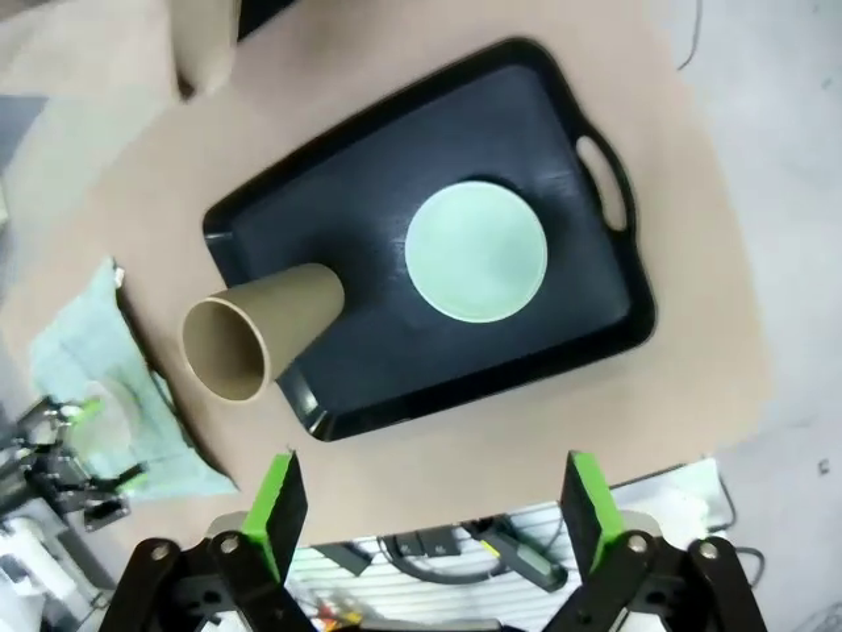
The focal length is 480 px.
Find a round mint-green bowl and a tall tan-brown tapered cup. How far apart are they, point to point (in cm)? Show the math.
Round mint-green bowl: pixel (474, 252), depth ≈ 38.0 cm
Tall tan-brown tapered cup: pixel (265, 331), depth ≈ 32.4 cm
Gap across the image ≈ 16.5 cm
Depth gap = 38.0 − 32.4 = 5.6 cm
Distance = √(gap across the image² + depth gap²) = √(16.5² + 5.6²) = 17.4 cm
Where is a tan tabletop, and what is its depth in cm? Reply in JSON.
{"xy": [120, 173], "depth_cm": 49.9}
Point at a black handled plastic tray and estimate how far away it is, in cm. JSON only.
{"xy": [396, 173], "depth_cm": 42.2}
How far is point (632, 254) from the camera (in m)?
0.378
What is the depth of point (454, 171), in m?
0.409
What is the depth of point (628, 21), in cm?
32.8
